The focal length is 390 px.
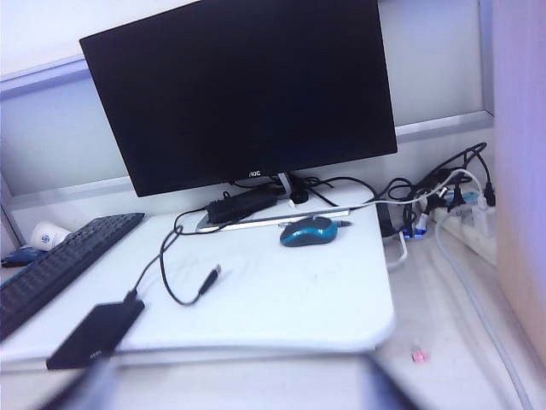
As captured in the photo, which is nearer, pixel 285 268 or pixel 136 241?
pixel 285 268

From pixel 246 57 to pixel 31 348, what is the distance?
0.565 m

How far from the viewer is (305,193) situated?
83.6 centimetres

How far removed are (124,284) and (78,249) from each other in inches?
8.67

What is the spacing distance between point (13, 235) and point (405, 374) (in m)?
1.111

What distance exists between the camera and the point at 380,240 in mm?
601

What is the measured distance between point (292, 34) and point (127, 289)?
0.508 m

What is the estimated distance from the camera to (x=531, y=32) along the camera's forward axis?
1.068ft

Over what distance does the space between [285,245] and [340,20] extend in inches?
14.88

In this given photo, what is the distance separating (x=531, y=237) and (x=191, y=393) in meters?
0.422

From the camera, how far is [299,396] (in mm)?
437

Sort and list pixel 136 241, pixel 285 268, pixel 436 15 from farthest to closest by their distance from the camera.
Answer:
pixel 136 241 → pixel 436 15 → pixel 285 268

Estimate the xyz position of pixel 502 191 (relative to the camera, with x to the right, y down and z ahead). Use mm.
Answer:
(267, -14, 463)

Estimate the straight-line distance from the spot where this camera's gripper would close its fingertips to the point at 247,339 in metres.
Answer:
0.396

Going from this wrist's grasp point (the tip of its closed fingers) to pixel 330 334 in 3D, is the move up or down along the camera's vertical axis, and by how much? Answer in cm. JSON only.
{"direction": "down", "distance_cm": 11.1}

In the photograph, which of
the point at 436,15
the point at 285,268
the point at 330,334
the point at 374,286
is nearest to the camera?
the point at 330,334

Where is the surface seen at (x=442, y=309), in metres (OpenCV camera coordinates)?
(0.216, 0.139, 0.512)

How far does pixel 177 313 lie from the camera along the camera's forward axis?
21.59 inches

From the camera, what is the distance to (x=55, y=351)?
0.509 meters

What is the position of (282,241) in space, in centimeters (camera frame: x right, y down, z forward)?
(0.8, 6.3, 65.1)

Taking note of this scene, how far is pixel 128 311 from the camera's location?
56.1 cm

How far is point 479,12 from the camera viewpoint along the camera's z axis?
2.320 ft

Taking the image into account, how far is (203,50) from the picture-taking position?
69.9cm

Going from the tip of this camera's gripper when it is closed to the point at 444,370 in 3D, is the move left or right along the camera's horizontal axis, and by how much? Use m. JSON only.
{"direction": "right", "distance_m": 0.191}

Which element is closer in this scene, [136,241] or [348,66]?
[348,66]

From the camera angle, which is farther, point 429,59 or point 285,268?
point 429,59

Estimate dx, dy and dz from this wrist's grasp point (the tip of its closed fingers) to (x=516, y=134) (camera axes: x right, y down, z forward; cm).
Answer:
(25.1, -10.7, 29.9)
